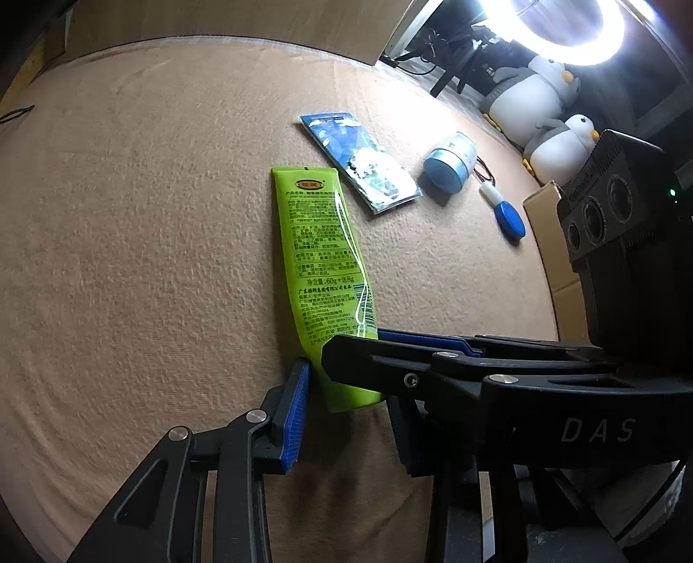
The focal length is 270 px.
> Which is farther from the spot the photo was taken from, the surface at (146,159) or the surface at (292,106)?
The surface at (292,106).
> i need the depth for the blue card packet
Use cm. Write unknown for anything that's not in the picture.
19.3 cm.
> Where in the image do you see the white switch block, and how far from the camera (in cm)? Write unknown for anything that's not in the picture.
unknown
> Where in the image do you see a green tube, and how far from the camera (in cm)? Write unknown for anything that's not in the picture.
(323,260), 13.8 cm
